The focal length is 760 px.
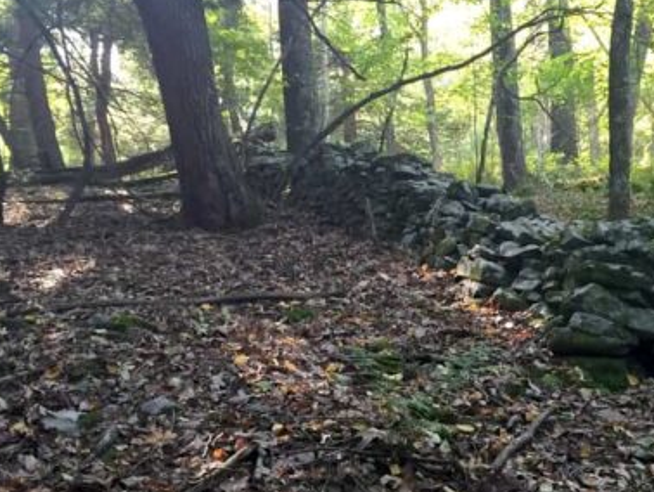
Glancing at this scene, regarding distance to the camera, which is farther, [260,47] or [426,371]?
[260,47]

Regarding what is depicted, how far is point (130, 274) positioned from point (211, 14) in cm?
839

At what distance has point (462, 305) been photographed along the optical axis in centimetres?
666

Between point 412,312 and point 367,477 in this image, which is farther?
point 412,312

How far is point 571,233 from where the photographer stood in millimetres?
6562

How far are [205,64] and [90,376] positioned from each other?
5.32 m

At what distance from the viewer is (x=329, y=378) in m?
4.75

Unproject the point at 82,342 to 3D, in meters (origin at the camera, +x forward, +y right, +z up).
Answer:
(5.01, -1.60, -0.63)

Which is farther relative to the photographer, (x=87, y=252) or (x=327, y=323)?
(x=87, y=252)

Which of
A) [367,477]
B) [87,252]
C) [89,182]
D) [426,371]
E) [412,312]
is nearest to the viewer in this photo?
[367,477]

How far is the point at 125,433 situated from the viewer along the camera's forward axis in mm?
3965

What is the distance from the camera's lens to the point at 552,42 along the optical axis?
52.9ft

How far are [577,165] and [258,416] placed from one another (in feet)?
42.9

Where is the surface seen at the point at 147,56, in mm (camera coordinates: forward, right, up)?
(13970, -3200, 3382)

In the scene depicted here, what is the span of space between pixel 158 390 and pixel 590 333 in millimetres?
3030

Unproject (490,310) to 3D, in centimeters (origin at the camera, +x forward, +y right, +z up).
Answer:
(646, 140, -56)

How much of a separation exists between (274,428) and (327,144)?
7.94 meters

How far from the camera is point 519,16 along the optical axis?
46.3 feet

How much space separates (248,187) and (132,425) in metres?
5.69

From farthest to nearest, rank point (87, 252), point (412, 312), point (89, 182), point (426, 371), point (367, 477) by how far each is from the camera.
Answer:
point (89, 182) → point (87, 252) → point (412, 312) → point (426, 371) → point (367, 477)

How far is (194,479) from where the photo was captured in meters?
3.57

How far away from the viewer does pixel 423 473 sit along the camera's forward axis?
373 centimetres

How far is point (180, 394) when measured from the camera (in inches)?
174
